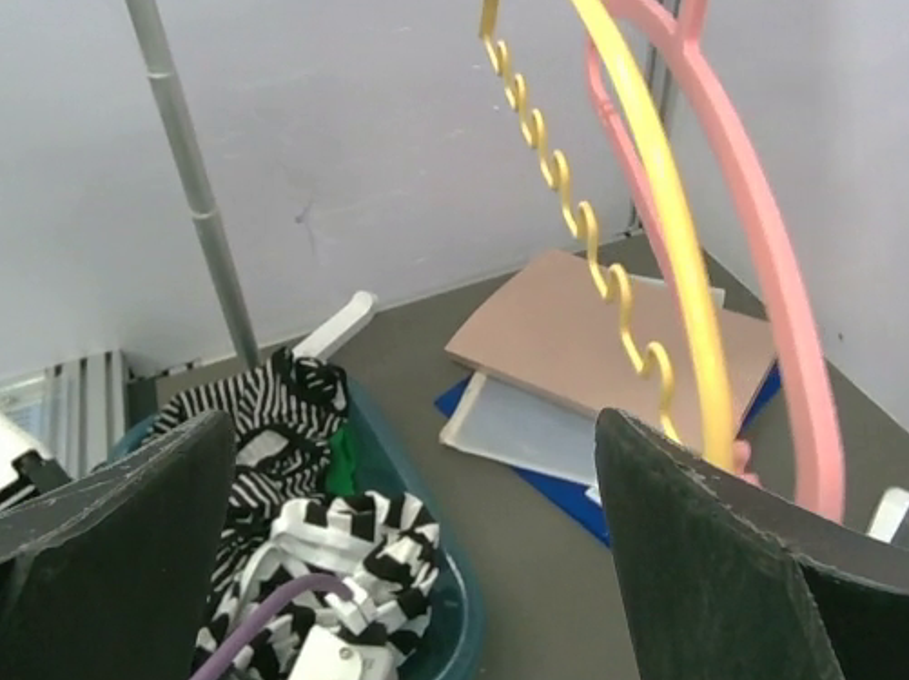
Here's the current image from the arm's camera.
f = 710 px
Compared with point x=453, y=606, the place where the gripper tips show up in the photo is higher.
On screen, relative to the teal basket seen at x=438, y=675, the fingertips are higher.
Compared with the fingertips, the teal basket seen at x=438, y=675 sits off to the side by 0.8cm to the right.
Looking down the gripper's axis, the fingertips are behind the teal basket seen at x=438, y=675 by 4.7cm.
